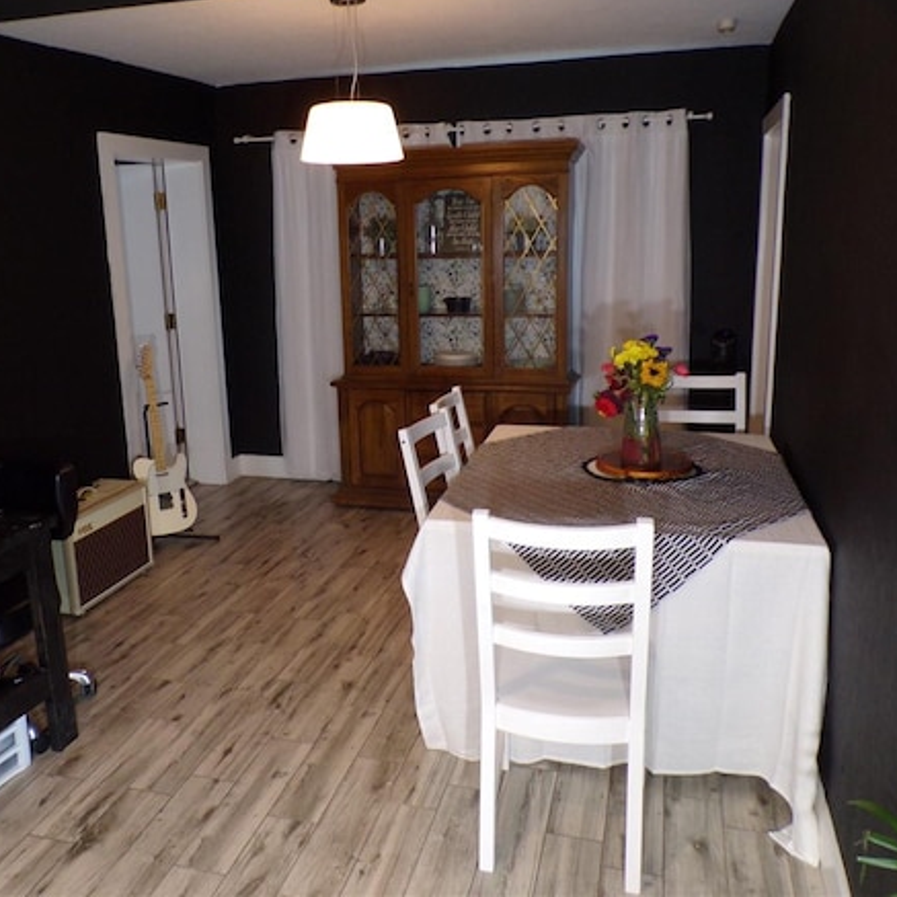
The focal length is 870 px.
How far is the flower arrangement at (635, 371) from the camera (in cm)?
275.0
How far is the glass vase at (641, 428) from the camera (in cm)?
285.4
